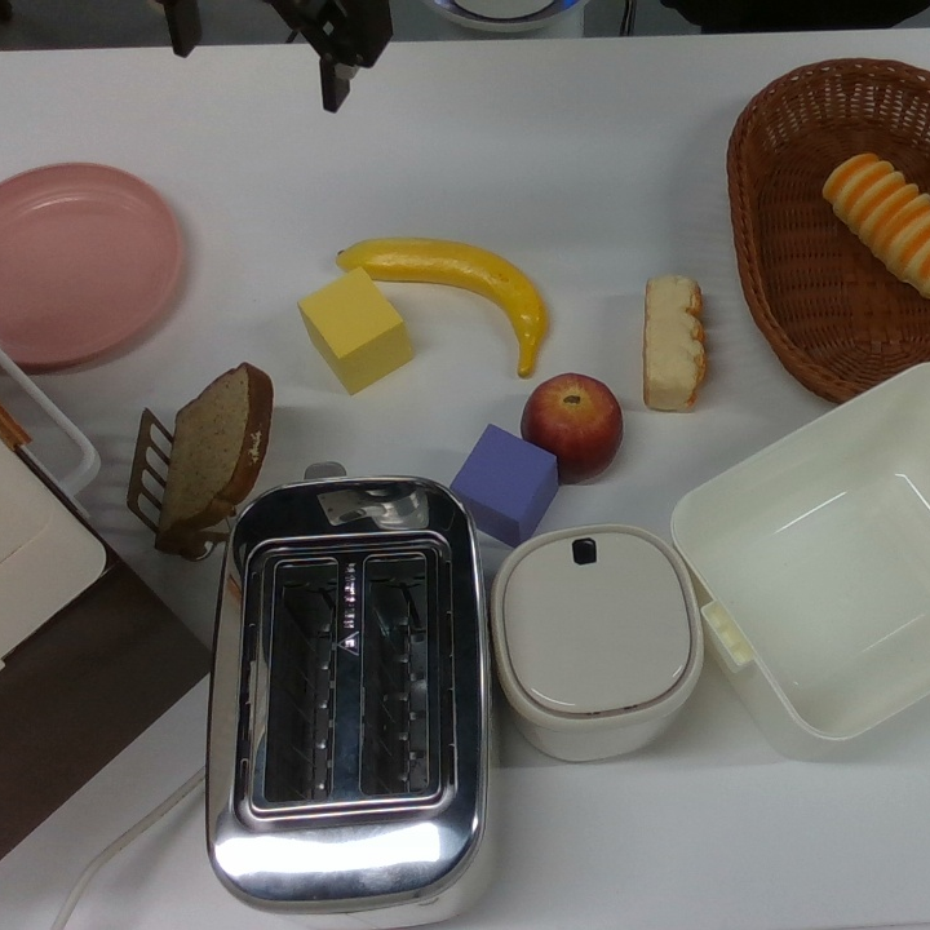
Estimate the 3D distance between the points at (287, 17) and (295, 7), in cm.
0.9
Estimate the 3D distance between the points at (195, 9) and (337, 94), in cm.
9.6
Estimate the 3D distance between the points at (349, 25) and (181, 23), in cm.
11.6
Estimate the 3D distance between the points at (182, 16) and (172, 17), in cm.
0.6
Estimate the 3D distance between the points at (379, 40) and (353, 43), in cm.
1.8
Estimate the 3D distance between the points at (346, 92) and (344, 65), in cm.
2.1
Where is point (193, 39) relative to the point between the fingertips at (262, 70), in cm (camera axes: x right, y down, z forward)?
-4.0, -1.7, -0.2
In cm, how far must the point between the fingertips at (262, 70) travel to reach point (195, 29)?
4.4
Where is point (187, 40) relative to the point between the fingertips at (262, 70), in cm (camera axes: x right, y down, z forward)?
-4.1, -1.5, -0.5
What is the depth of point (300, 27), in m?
0.604
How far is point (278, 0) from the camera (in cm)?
59.3
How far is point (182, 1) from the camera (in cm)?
63.8
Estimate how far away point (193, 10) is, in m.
0.651
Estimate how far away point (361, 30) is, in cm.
59.6
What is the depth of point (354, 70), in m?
0.646
